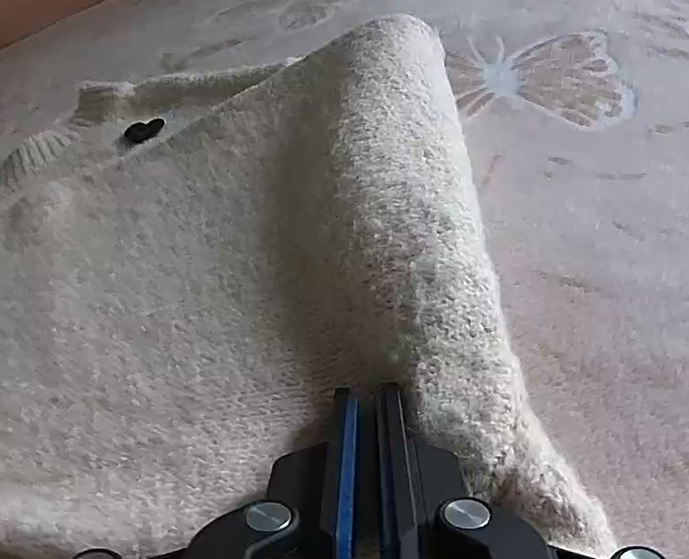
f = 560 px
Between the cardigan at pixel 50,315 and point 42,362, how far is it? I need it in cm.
1.9
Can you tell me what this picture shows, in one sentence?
A black gripper is positioned over a cream knitted garment lying on a pale pinkish cover with a butterfly pattern.
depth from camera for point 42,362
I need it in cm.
15.2
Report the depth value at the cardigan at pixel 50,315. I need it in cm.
16.4
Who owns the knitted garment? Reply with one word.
Unknown
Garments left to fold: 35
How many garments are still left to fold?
35 garments
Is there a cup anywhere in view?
No, there isn't.
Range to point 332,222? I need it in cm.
15.5
